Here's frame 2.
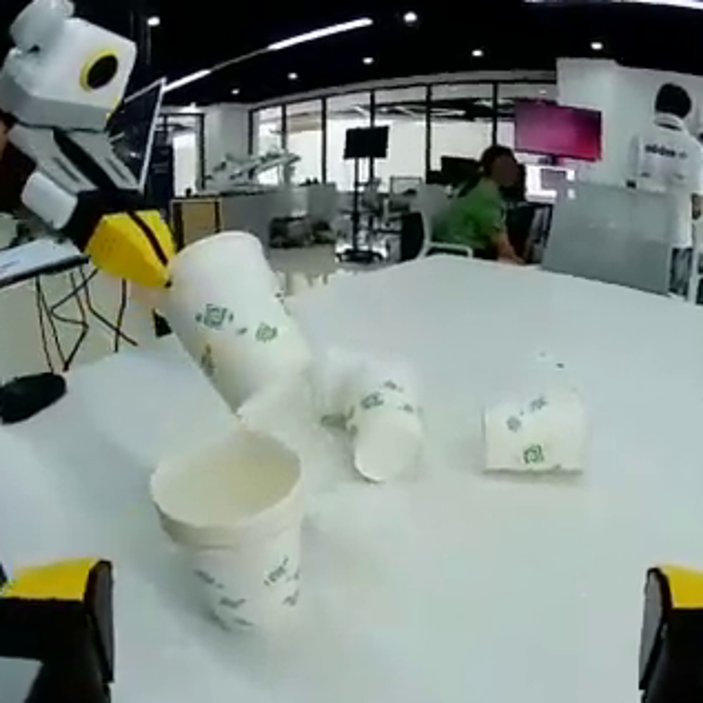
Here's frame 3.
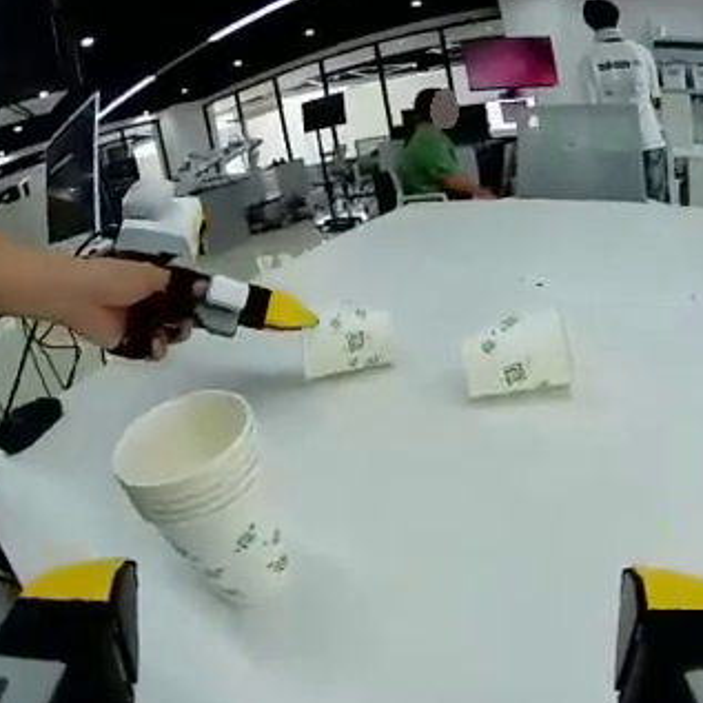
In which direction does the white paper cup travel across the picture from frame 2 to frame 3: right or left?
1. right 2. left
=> 1. right
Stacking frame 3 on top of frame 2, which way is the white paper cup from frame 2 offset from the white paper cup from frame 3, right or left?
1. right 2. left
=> 2. left
